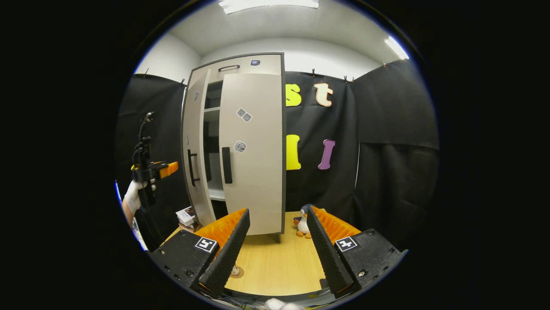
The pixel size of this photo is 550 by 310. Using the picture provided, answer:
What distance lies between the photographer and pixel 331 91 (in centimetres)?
85.4

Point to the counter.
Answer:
(275,262)

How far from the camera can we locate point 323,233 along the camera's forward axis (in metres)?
0.090

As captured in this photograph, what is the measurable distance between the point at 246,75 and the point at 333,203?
51.87 inches

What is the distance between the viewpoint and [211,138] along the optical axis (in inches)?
28.84

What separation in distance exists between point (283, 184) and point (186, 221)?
68.1cm

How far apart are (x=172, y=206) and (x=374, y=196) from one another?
1.740m

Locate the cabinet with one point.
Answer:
(240, 64)

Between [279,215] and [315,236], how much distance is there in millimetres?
475

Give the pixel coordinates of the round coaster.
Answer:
[237,273]

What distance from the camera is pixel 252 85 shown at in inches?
16.03

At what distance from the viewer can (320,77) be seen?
0.819 metres

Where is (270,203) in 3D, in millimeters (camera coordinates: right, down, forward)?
(-18, 180, 525)

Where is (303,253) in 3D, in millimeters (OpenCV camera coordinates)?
(146, 525, 511)

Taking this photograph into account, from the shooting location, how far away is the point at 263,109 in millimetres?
435

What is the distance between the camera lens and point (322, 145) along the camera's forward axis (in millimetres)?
990

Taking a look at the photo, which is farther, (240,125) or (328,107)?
(328,107)

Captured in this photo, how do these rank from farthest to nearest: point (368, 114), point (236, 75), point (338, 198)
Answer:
point (338, 198)
point (368, 114)
point (236, 75)

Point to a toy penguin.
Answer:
(304, 219)

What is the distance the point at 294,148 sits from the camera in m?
0.981
